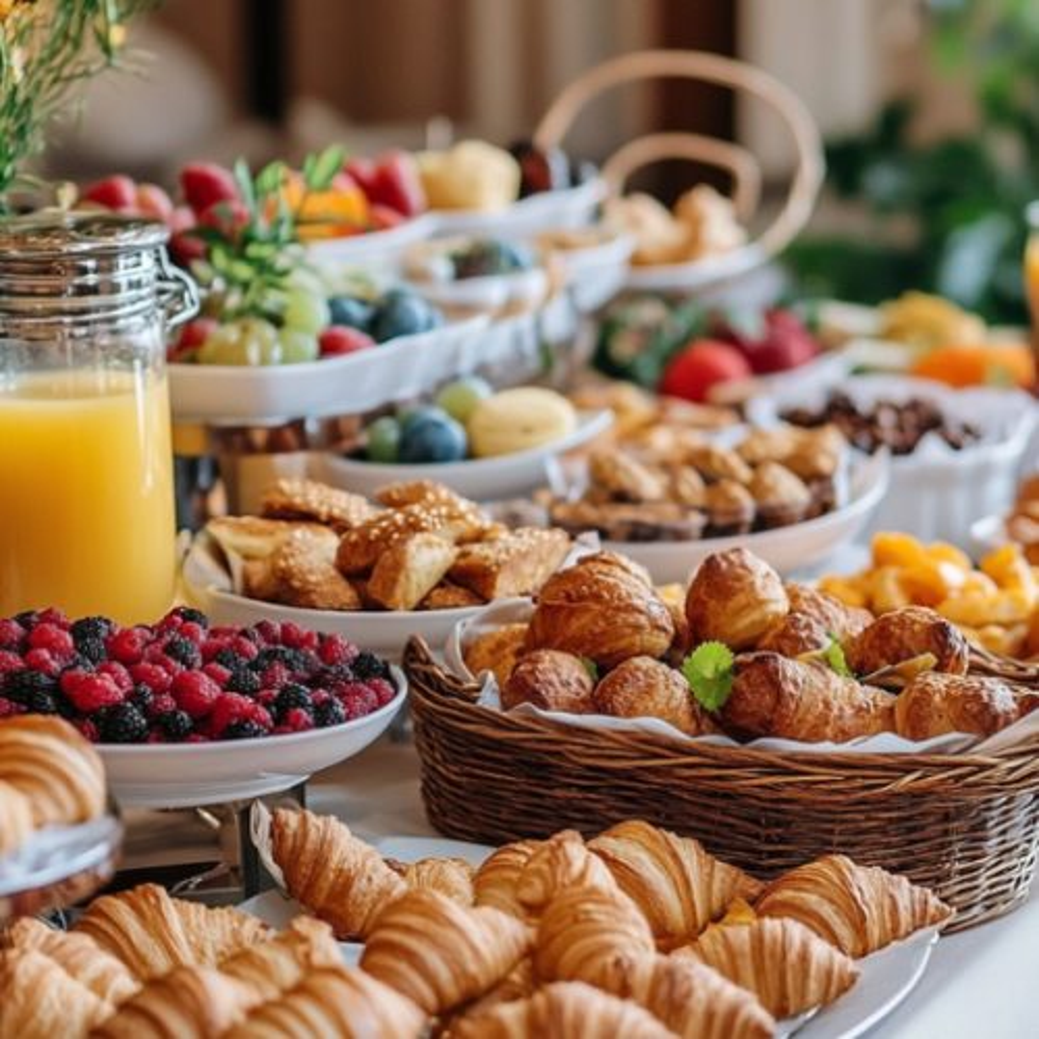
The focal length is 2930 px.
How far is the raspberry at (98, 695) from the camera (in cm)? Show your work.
Edges: (65, 692), (124, 692)
Actual size ≈ 3.1 cm
Size in the image = 124 - 65 = 59 px
Distance from the camera = focal length × actual size / size in the image = 2930 × 3.1 / 59 = 153.9 cm
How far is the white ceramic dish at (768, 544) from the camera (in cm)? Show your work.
Edges: (605, 548), (888, 451)
Actual size ≈ 21.8 cm
Size in the image = √((888 - 605)² + (548 - 451)²) = 299 px
Distance from the camera = focal length × actual size / size in the image = 2930 × 21.8 / 299 = 213.6 cm
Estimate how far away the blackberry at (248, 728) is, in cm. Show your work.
Edges: (223, 732), (266, 728)
Actual size ≈ 2.4 cm
Size in the image = √((266 - 223)² + (732 - 728)²) = 43 px
Distance from the camera = focal length × actual size / size in the image = 2930 × 2.4 / 43 = 163.5 cm
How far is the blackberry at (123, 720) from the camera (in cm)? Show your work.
Edges: (98, 725), (147, 725)
Actual size ≈ 2.6 cm
Size in the image = 147 - 98 = 49 px
Distance from the camera = focal length × actual size / size in the image = 2930 × 2.6 / 49 = 155.5 cm
